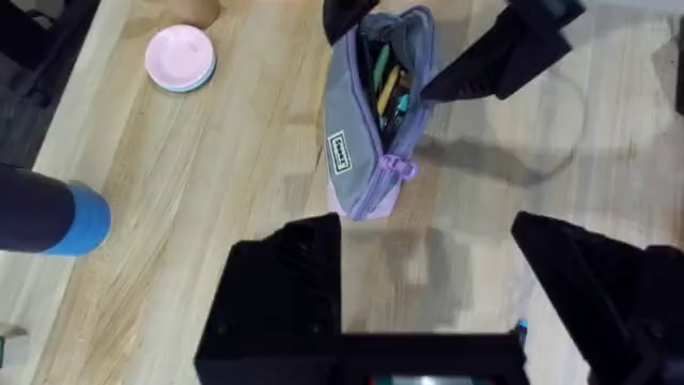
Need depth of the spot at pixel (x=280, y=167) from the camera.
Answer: 438 mm
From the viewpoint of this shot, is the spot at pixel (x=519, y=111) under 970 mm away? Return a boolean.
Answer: true
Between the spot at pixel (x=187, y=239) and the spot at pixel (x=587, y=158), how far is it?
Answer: 449 mm
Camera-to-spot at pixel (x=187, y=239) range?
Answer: 424 mm
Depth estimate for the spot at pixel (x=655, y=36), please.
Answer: 459 mm
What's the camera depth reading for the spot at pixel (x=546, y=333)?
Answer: 397 mm
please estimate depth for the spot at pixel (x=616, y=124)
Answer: 439 mm
